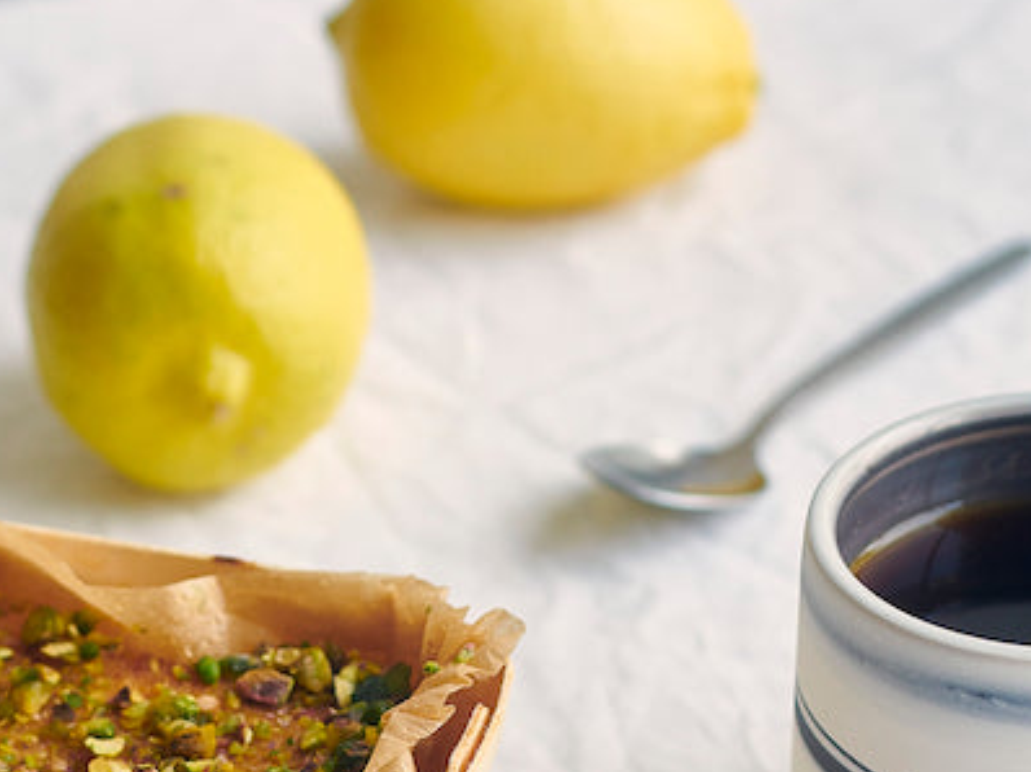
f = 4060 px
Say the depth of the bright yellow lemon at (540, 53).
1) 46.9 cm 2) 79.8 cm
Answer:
2
